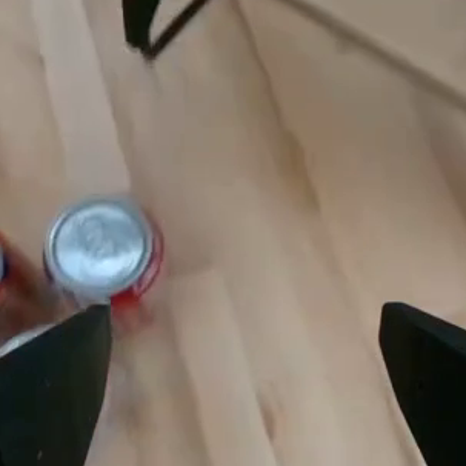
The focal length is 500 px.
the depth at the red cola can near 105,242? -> 25.8 centimetres.
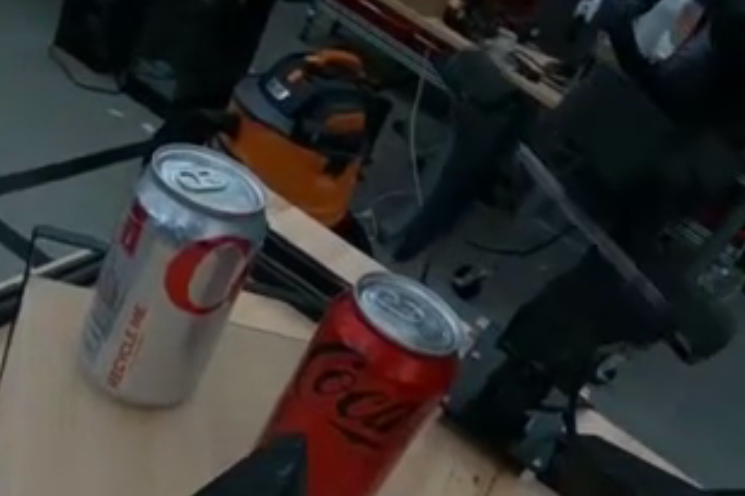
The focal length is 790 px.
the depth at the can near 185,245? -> 34.0 centimetres.
